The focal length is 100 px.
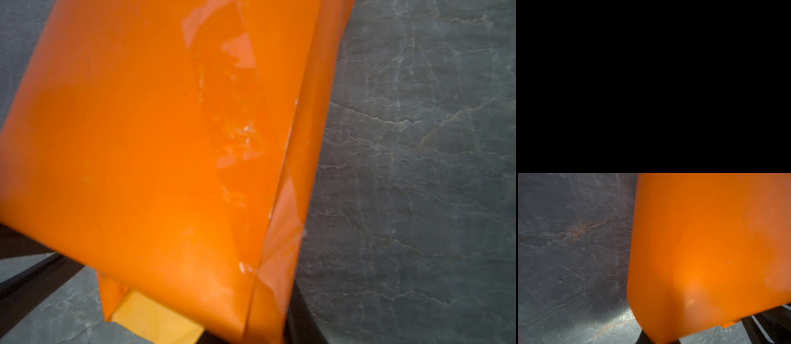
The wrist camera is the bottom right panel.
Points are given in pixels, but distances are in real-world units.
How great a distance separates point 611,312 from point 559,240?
0.273 feet

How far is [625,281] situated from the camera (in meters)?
0.11

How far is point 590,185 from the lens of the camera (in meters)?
0.09

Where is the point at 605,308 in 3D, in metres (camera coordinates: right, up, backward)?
(-0.055, -0.052, -0.104)

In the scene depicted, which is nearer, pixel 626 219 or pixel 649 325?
pixel 649 325

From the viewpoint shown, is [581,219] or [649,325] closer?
[649,325]

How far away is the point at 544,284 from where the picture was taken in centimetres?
8.5

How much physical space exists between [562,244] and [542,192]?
43 millimetres

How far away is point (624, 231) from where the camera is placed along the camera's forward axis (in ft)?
0.35

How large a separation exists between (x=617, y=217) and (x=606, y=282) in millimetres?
66

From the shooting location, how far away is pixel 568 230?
0.09 meters

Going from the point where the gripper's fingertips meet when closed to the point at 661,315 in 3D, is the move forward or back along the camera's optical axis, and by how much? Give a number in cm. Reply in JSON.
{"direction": "back", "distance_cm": 3.7}

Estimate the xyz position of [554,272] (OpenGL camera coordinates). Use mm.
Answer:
(-92, -13, -87)

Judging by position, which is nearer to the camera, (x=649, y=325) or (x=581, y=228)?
(x=649, y=325)

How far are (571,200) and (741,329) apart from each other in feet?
1.13

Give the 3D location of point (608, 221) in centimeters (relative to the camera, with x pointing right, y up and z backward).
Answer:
(-5.0, 3.5, -10.0)

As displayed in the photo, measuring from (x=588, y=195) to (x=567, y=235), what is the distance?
4.1 centimetres

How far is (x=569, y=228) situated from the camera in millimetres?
89

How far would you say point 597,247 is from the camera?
98 millimetres

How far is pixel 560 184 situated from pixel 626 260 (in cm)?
8.5

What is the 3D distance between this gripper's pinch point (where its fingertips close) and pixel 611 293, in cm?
5.1

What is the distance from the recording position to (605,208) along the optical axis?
0.324 ft

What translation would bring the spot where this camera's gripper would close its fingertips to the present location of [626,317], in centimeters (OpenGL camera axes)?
(-3.4, -1.5, -1.9)

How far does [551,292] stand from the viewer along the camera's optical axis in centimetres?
8.7

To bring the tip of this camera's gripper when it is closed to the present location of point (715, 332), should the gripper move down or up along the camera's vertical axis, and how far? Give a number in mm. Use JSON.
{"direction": "down", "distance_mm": 76}
